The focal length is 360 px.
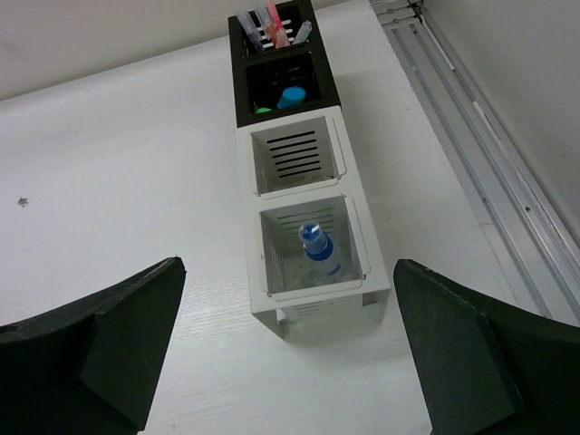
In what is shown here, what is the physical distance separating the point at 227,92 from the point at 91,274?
13.16 inches

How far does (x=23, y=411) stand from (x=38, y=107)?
74.8 centimetres

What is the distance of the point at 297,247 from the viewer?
38.2 centimetres

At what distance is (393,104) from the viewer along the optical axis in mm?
498

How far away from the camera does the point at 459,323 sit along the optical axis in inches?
3.58

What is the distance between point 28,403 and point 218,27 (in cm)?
68.3

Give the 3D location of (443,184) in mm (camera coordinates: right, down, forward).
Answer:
(189, -38, 428)

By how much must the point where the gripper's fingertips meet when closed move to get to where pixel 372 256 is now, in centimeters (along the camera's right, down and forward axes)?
(6.5, 1.0, 12.3)

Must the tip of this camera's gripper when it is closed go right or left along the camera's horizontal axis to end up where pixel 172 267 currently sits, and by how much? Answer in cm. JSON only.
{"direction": "left", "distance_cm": 4.5}

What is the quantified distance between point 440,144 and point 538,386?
45.4cm

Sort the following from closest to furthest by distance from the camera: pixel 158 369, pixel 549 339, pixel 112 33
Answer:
pixel 549 339
pixel 158 369
pixel 112 33

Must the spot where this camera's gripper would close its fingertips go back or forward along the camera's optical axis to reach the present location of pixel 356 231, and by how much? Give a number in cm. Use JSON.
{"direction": "forward", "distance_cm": 13.4}

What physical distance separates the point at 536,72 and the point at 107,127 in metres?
0.62

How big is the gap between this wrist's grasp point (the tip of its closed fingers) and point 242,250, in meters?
0.29

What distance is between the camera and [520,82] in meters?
0.45

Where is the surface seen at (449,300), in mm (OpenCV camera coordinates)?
(44, 23, 96)

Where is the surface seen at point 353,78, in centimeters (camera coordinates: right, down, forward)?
(10.1, -20.7, 53.5)

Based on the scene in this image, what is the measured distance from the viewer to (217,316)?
406mm

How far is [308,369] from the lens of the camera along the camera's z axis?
36.2 cm

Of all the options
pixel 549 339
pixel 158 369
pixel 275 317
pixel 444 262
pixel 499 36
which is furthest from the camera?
pixel 499 36

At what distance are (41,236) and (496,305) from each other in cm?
58.2

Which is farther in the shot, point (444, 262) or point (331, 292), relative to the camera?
point (444, 262)

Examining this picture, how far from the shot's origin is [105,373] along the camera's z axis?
0.09 m

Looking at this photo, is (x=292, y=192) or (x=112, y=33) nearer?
(x=292, y=192)

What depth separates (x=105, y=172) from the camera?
1.775 ft

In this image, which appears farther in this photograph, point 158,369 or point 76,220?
point 76,220

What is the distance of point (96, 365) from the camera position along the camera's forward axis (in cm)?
8.6
